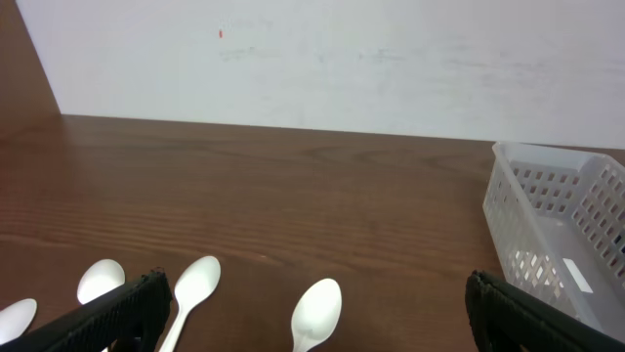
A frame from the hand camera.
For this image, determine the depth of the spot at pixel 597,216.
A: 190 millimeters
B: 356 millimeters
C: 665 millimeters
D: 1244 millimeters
B
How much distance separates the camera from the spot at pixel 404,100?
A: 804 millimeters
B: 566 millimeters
B
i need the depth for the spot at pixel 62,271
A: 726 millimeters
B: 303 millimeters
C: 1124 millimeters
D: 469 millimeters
B
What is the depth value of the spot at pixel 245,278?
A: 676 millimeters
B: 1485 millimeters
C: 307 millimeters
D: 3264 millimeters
C
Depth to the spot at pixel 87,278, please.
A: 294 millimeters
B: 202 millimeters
A
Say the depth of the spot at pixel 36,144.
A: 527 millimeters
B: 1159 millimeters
A
